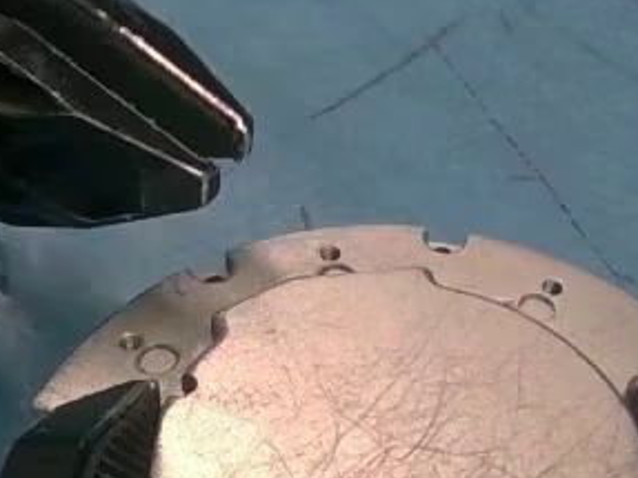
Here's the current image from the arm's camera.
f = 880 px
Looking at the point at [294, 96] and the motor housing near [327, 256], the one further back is the point at [294, 96].
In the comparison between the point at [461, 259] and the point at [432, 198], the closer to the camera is the point at [461, 259].
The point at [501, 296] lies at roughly 0.120 m from the camera.
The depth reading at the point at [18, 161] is 0.107 m.
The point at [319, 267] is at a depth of 0.124 m.
